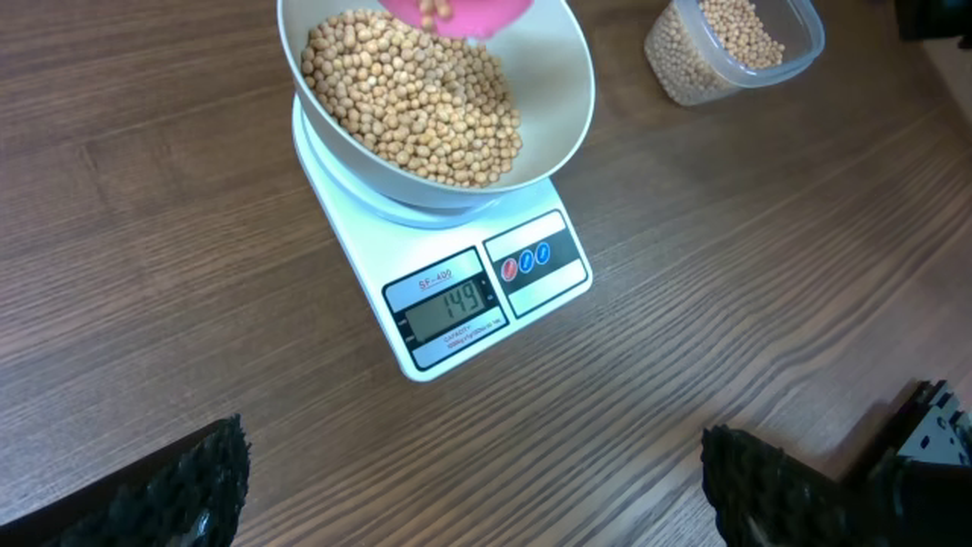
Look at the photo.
The approach depth from the fingertips to the scale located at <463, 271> is about 21 cm.
The sideways correction needed to align the end effector with the pink scoop is 1 cm left.
To be aimed dead at the bowl located at <538, 46>, I should move in my camera view up.
